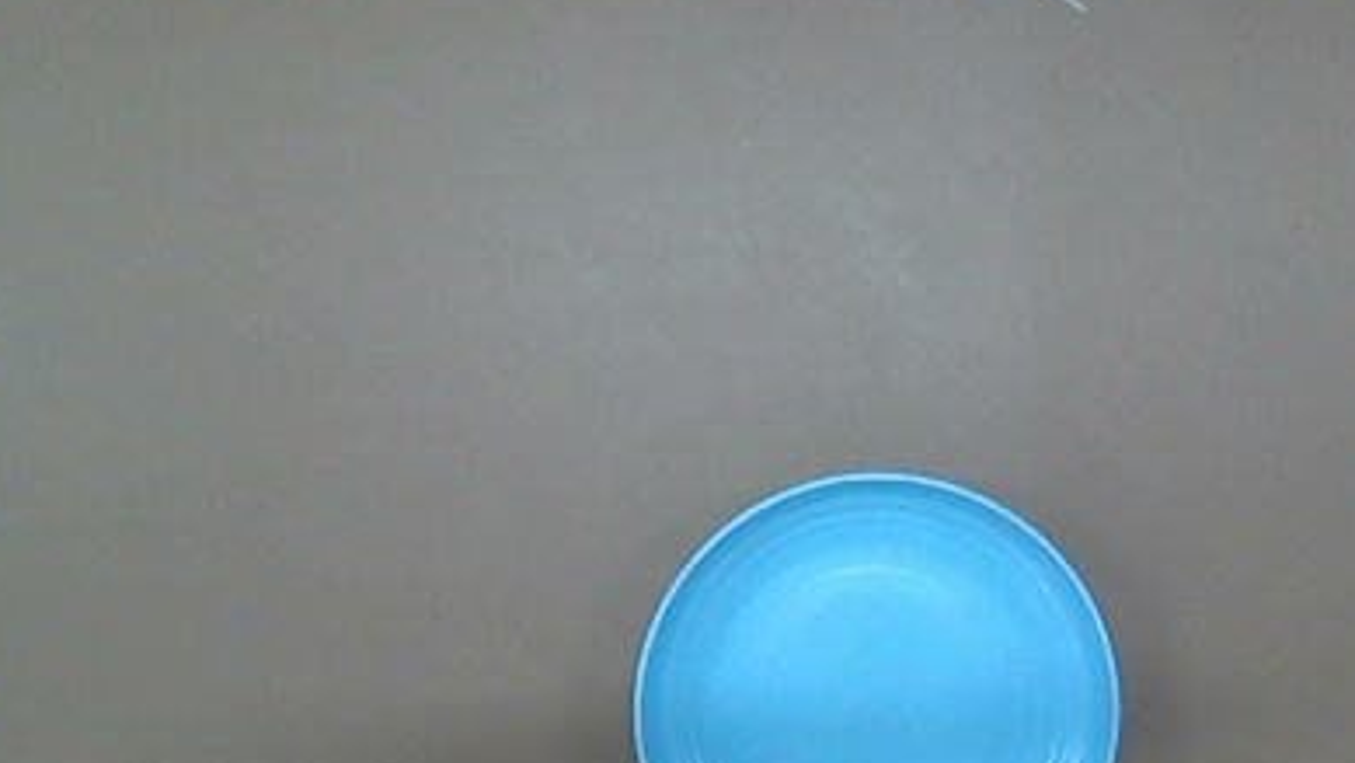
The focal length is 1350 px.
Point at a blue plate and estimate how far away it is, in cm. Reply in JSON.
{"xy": [876, 702], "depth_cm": 57.1}
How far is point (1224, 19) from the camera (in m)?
0.551
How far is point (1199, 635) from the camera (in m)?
0.574
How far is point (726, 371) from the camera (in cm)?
56.4
